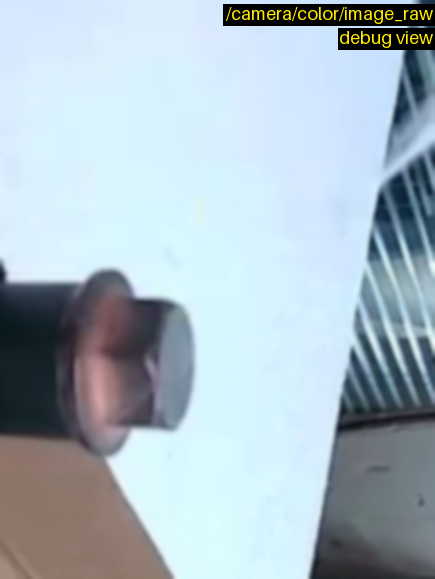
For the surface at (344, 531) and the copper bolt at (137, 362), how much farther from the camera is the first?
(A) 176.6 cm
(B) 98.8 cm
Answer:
B
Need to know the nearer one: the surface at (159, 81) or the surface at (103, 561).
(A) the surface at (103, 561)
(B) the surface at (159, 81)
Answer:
A
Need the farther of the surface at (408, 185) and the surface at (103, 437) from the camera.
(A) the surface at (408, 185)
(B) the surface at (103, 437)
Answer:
A
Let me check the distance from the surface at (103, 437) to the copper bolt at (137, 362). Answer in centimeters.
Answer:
1.1 cm
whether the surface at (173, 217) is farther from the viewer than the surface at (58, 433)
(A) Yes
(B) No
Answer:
A
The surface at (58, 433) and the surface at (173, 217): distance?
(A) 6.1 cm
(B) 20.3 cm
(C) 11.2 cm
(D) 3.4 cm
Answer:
B
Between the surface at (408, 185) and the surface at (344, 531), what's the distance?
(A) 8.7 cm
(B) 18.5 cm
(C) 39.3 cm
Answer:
C
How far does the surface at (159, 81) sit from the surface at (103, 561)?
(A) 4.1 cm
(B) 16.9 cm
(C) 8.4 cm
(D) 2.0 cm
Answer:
B
